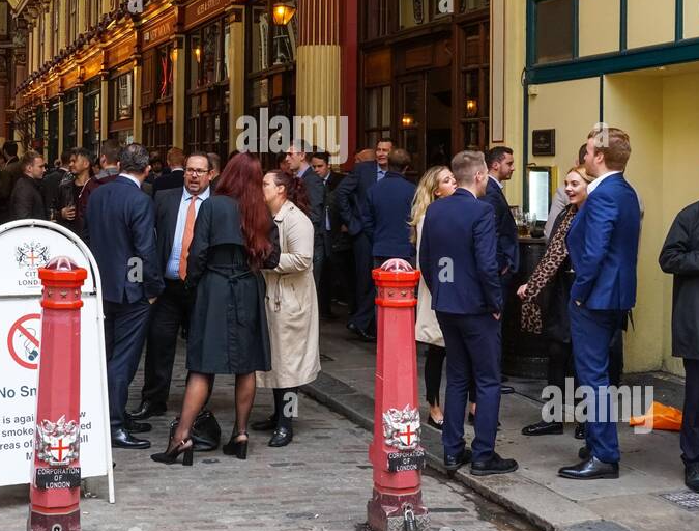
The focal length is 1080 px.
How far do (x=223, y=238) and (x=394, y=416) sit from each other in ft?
6.01

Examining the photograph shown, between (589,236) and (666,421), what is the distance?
190cm

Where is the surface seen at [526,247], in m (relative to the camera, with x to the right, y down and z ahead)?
(1.37, -0.15, 8.51)

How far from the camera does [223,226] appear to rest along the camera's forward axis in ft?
21.0

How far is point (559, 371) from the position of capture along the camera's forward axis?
7.93m

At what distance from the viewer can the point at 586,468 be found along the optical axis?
6.17m

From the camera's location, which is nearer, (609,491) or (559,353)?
(609,491)

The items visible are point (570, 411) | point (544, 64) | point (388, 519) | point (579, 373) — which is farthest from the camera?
point (544, 64)

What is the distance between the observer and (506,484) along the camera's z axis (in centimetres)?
603

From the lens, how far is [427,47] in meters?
12.4

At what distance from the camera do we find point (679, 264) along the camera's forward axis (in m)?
5.91

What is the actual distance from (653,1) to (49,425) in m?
5.94

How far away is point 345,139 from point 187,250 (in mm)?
7720

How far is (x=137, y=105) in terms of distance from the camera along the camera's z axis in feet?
85.8

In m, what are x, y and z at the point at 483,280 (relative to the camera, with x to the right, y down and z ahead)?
(0.74, 0.08, 6.07)

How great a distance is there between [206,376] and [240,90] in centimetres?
1282

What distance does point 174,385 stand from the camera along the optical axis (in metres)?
9.19

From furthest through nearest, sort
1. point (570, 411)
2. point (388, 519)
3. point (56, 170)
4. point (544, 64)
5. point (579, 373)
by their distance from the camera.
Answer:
point (56, 170) → point (544, 64) → point (570, 411) → point (579, 373) → point (388, 519)

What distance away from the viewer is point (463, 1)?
11481 millimetres

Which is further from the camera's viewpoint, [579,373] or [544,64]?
[544,64]

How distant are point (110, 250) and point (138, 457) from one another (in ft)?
4.24

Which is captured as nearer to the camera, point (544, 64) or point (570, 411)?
point (570, 411)

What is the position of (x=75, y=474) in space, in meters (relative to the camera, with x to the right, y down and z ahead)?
(-1.17, 0.89, 4.65)
